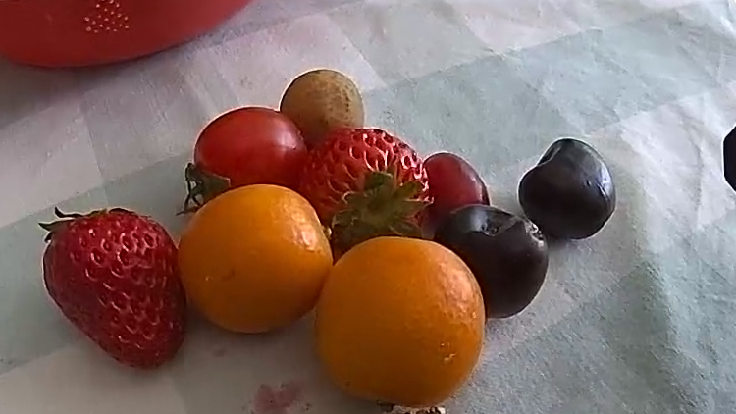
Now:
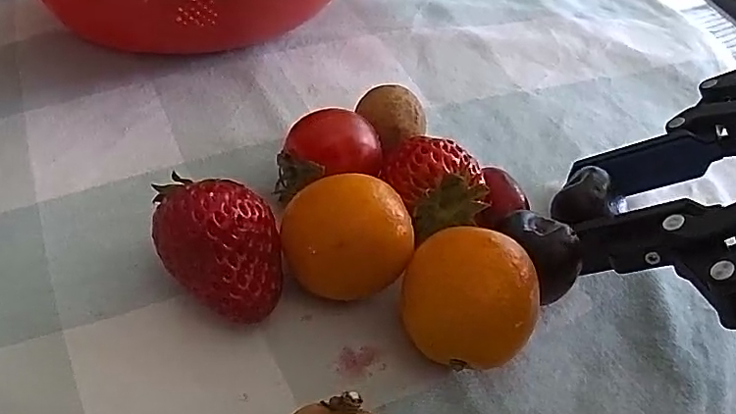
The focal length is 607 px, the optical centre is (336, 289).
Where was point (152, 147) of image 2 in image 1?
[75, 170]
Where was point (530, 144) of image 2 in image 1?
[502, 115]
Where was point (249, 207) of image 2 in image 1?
[136, 239]
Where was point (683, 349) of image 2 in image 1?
[685, 357]
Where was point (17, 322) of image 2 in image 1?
out of view
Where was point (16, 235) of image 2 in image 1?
out of view
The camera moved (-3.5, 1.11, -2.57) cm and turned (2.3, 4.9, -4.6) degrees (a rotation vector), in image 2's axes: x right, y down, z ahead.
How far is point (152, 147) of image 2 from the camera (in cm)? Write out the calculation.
Same point in image 1: (75, 170)
Lens distortion: too large to triangulate
Depth by eye: about 20.6 cm
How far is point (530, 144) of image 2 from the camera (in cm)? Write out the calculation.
Same point in image 1: (502, 115)
Lens distortion: too large to triangulate
Depth by eye: about 23.9 cm
